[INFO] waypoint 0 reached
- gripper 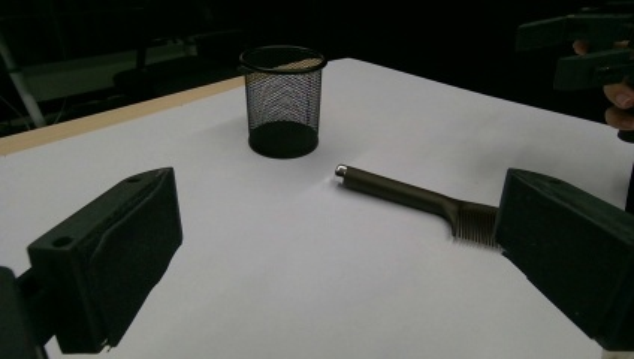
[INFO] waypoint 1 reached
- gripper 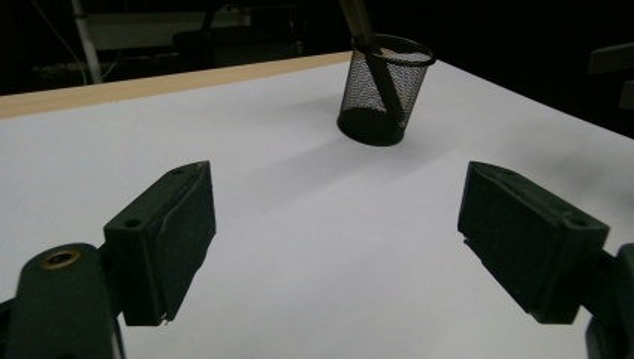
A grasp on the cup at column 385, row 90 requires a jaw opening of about 7.5 centimeters.
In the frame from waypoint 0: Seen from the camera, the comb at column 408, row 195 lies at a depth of 29.5 centimeters.
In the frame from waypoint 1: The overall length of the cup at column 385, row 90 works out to 12.9 centimeters.
